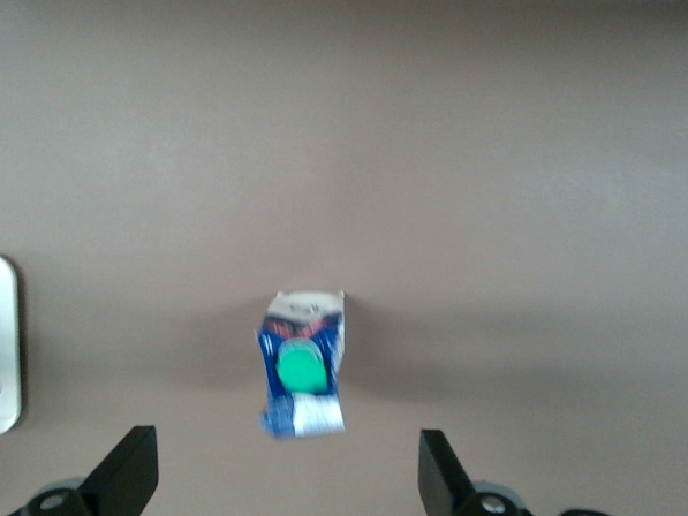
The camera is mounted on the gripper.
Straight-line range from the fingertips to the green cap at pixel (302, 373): 14.2 cm.
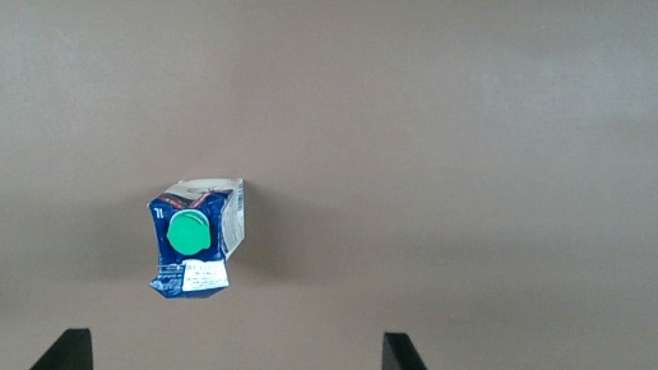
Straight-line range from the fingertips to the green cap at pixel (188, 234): 21.8 cm.
